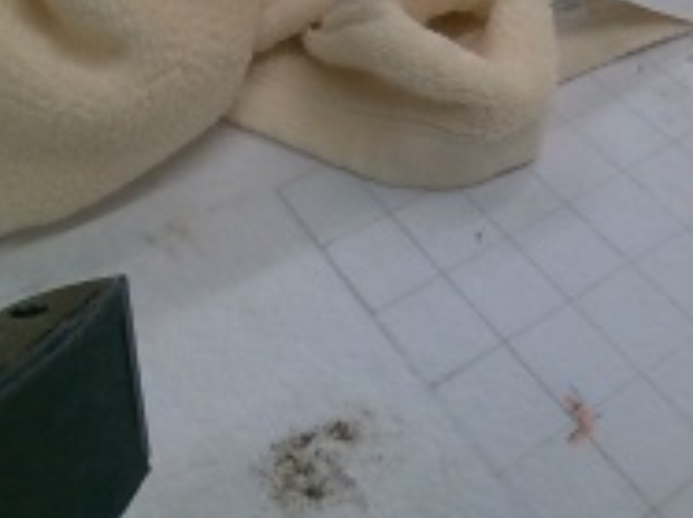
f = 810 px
Which one is deeper in the image, point x=431, y=497 or point x=116, y=131? Point x=116, y=131
Depth of point x=579, y=160 from the viewer? 21.2 centimetres
Which object has the greater depth, point x=498, y=238 or point x=654, y=516? Point x=498, y=238
Please tell me the depth of point x=439, y=212 as seen from the camera. 20.4 centimetres
